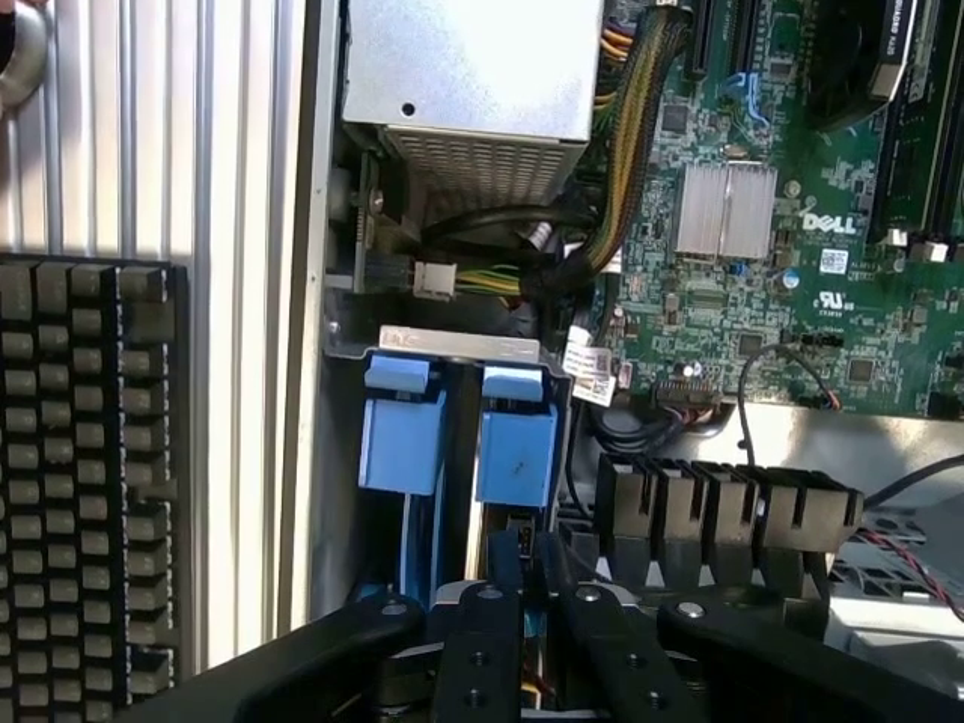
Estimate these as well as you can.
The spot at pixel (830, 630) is 9.5 cm above the table.
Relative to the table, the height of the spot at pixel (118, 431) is 3.4 cm.
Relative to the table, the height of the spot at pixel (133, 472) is 3.6 cm.
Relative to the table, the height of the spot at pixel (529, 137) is 16.5 cm.
